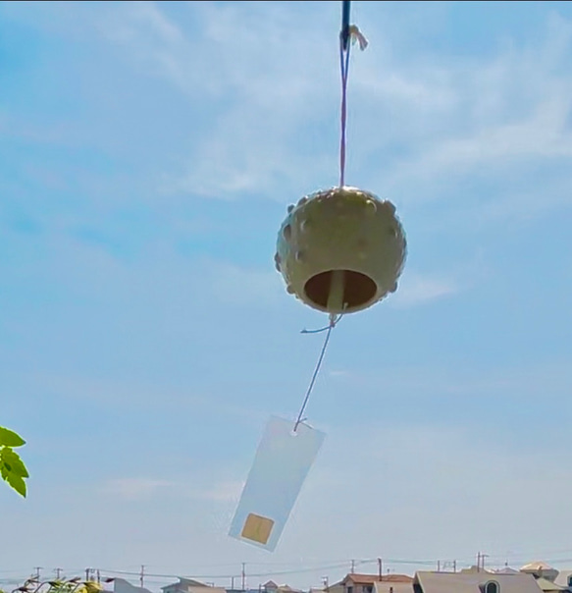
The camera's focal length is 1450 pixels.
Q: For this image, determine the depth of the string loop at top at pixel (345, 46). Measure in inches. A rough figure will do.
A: 31 in
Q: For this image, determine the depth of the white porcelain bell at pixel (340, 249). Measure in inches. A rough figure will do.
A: 33 in
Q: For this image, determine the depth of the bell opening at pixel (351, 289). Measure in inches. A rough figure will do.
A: 35 in
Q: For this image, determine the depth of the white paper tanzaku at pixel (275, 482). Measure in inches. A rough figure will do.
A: 38 in
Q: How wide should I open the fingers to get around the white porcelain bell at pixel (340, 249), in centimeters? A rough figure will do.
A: 8 cm
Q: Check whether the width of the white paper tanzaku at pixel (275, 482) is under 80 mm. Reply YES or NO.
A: YES
